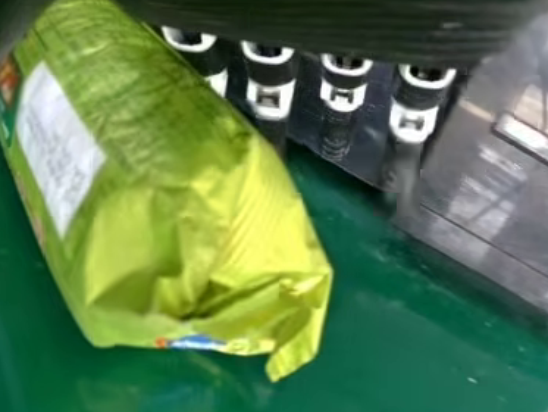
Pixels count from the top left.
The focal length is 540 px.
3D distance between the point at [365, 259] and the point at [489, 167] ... 5.4 cm.
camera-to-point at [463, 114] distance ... 17.4 cm.
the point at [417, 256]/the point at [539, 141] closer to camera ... The point at [539, 141].
